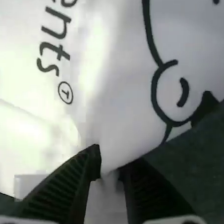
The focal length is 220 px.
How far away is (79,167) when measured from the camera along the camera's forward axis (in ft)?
0.442

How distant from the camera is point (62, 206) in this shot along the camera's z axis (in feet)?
0.346

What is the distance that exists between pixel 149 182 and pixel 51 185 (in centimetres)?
5.3

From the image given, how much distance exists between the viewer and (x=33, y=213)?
0.100m

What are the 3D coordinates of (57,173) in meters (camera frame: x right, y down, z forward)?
(-0.031, 0.035, 0.127)

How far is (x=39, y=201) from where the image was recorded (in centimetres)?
10.7

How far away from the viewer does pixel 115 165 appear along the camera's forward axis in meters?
0.155

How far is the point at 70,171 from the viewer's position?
0.130 meters

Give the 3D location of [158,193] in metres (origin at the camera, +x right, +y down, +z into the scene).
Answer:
(0.024, 0.042, 0.115)

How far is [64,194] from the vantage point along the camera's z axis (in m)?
0.113

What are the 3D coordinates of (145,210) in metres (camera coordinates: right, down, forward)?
(0.016, 0.046, 0.103)

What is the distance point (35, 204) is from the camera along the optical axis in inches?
4.13

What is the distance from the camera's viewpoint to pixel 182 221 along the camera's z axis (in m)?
0.089
